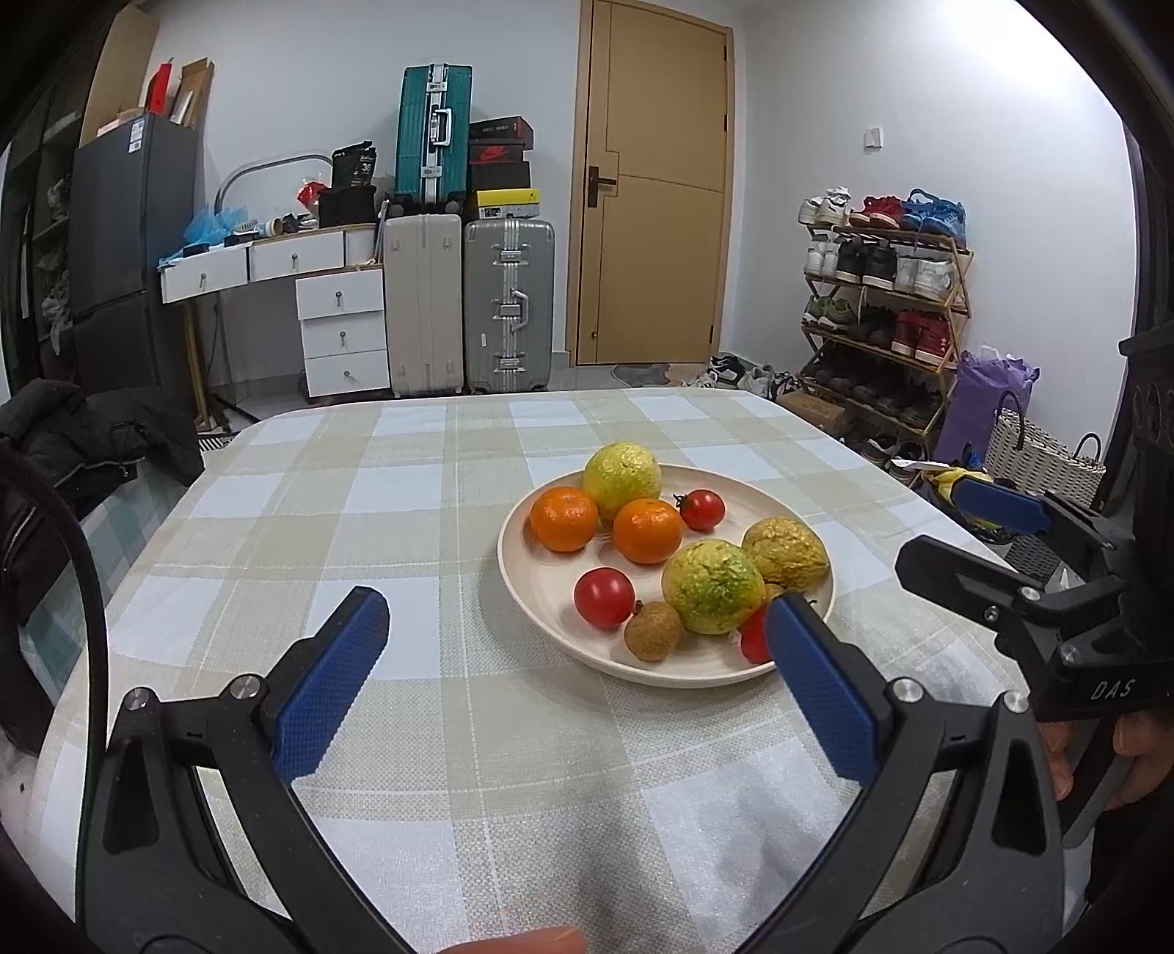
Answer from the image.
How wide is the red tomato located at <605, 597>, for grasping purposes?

approximately 0.033 m

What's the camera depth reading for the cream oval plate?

approximately 0.275 m

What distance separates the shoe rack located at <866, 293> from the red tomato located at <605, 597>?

approximately 1.846 m

